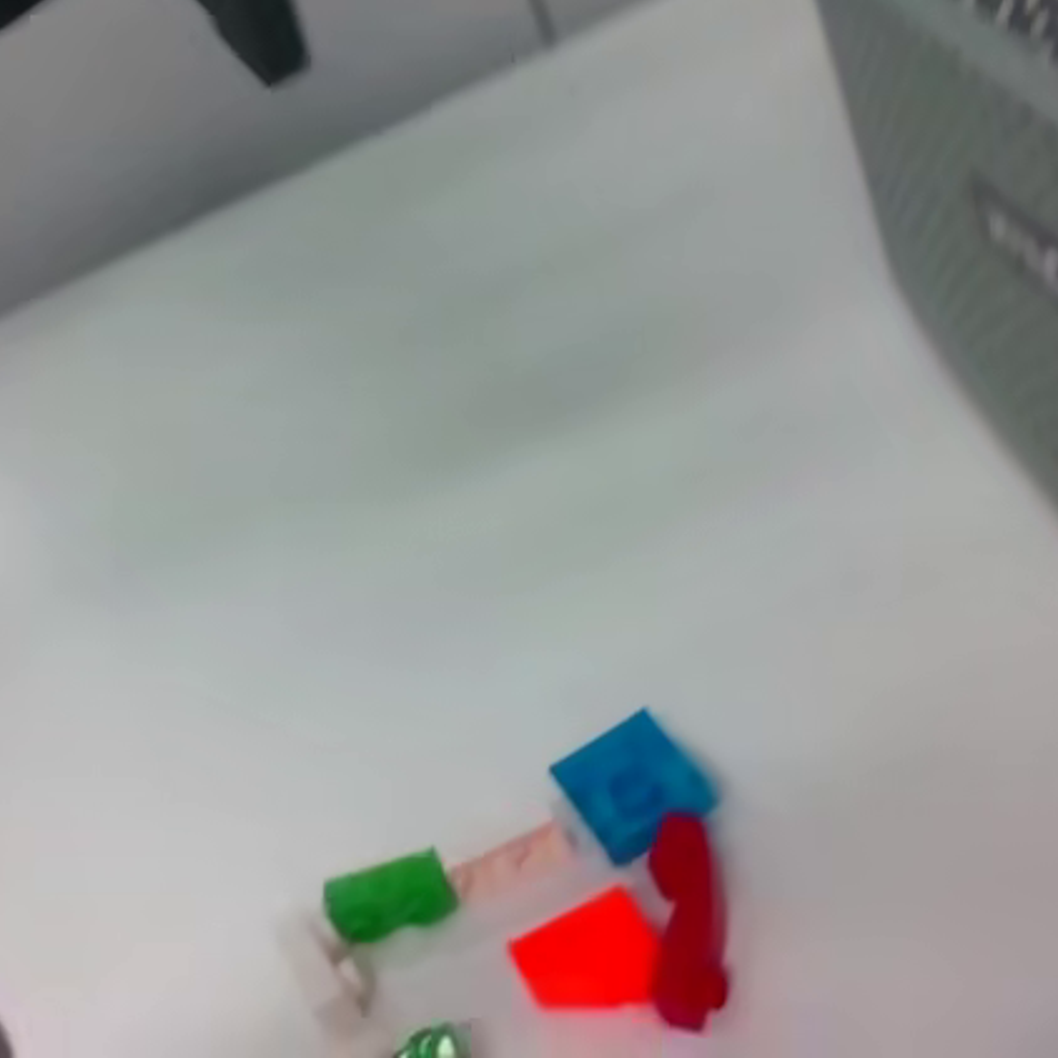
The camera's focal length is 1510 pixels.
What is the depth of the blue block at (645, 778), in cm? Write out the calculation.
Actual size ≈ 3.0 cm
Opposite edges: (585, 819), (683, 754)
Size in the image = √((683 − 585)² + (819 − 754)²) = 118 px
Distance = focal length × actual size / size in the image = 1510 × 3.0 / 118 = 38.4 cm
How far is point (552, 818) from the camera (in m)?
0.388
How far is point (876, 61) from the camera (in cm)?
37.7
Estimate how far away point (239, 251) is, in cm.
72.0
